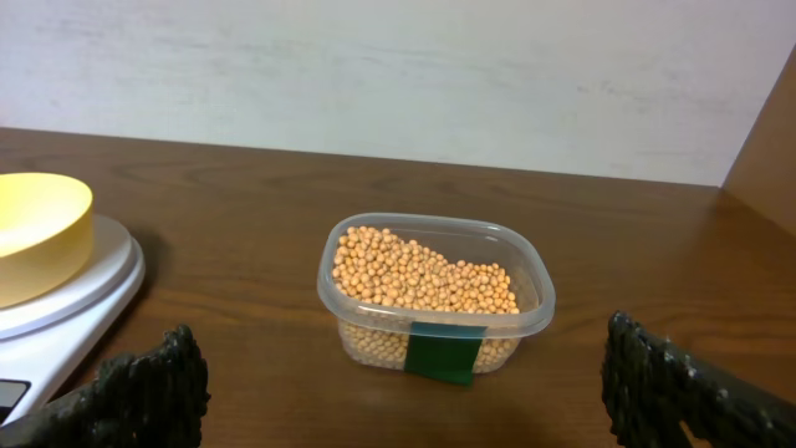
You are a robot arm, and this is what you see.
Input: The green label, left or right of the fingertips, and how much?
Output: right by 3.0 cm
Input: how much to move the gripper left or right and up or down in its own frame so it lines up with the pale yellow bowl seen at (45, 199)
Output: left by 27.1 cm, down by 4.1 cm
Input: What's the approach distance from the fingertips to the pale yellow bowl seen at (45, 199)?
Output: 21.4 cm
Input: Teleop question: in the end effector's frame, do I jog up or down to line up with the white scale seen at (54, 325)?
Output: down
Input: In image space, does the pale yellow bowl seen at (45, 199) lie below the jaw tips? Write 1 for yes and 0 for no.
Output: 0
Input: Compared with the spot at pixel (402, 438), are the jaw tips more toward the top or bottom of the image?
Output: top
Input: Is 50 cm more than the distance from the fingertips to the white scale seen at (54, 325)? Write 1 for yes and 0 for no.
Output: 1
